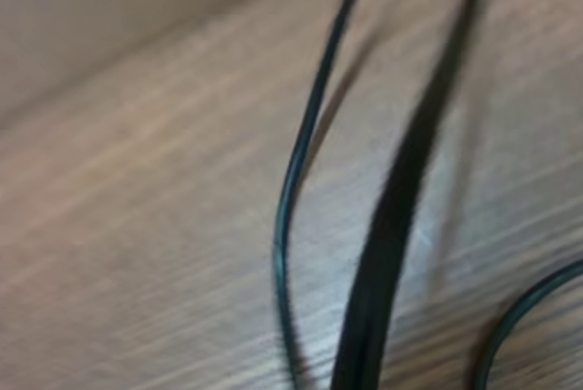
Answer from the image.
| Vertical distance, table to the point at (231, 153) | 0 millimeters |
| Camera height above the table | 213 millimeters |
